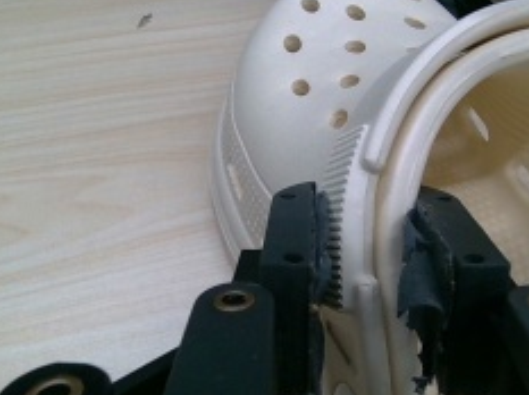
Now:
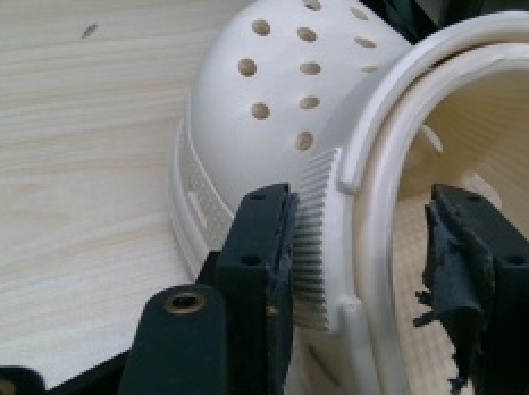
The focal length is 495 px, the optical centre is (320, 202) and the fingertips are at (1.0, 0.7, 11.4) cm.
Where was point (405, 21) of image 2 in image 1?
[457, 2]
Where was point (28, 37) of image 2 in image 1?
[86, 28]
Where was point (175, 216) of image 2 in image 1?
[218, 198]
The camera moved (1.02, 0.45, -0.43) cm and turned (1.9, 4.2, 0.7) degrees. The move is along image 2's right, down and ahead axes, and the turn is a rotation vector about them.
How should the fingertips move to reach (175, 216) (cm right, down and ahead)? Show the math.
Same point in image 1: (218, 198)
Lens distortion: small
Corrected for the turn = (218, 198) rotated by (-1.9, -4.2, -0.7) degrees = (180, 216)
Parallax in x = 180 - 175 = 5 px, too small to triangulate
Depth by eye ~ 18.3 cm
Right of the camera = (x - centre x) * depth / focal length = (175 - 320) * 18.3 / 495 = -5.4 cm
Down from the camera = (y - centre y) * depth / focal length = (216 - 202) * 18.3 / 495 = 0.5 cm
Offset = (right, down, depth) - fingertips = (-5.4, 0.5, 18.3) - (1.0, 0.7, 11.4) = (-6.4, -0.2, 6.9) cm
Between the fingers? no
